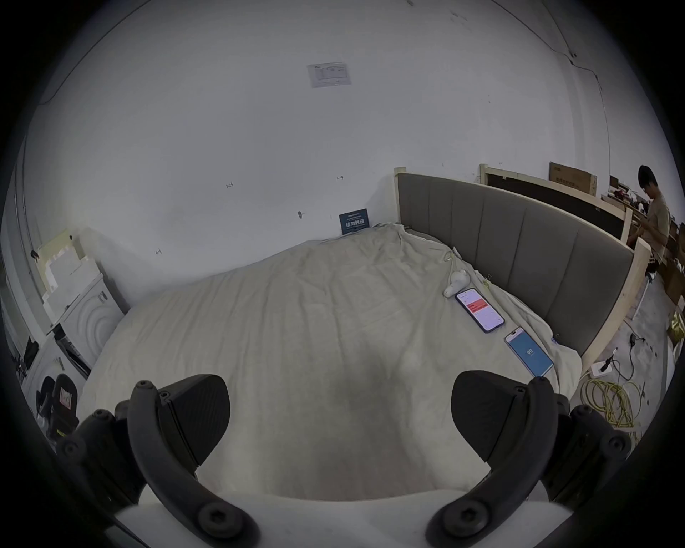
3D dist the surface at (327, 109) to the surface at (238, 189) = 66.2 centimetres
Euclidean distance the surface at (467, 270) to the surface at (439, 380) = 39.6 centimetres
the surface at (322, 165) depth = 101.4 centimetres
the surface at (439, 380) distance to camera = 37.5 centimetres
